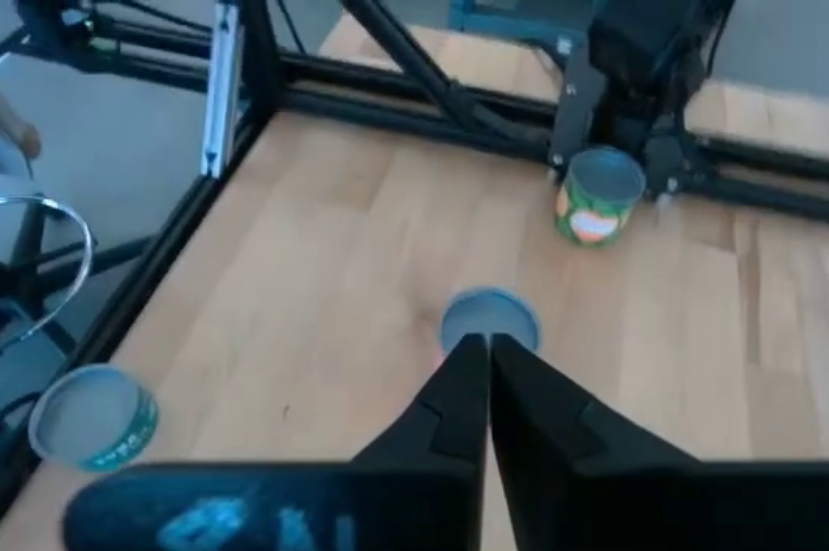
What's the minimum gripper opening that fits around the green can at pixel (603, 186)? In cm, please. 6.0 cm
Roughly how long would you say the green can at pixel (603, 186) is? In cm, please. 8.6 cm
